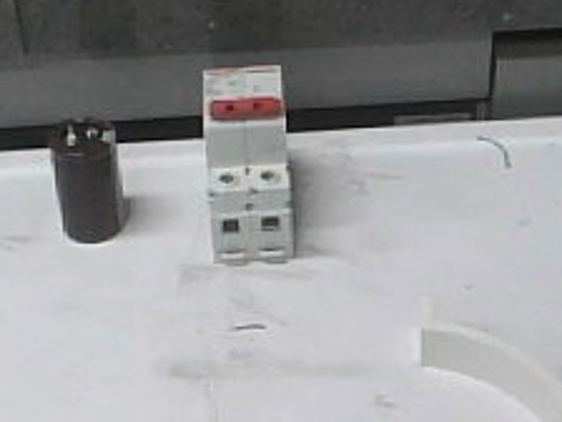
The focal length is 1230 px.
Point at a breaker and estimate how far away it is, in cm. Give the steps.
Position in the image: (244, 106)
Edge pixels: (241, 69), (254, 260)
Span in pixels = √((254 − 241)² + (260 − 69)²) = 191 px
Actual span ≈ 8.3 cm
Depth = focal length × actual span ÷ span in pixels = 1230 × 8.3 ÷ 191 = 53.5 cm
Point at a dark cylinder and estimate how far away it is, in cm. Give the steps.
Position in the image: (84, 149)
Edge pixels: (81, 122), (93, 242)
Span in pixels = √((93 − 81)² + (242 − 122)²) = 121 px
Actual span ≈ 5.6 cm
Depth = focal length × actual span ÷ span in pixels = 1230 × 5.6 ÷ 121 = 56.9 cm
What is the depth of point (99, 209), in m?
0.552
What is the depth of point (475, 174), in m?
0.586
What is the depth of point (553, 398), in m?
0.453
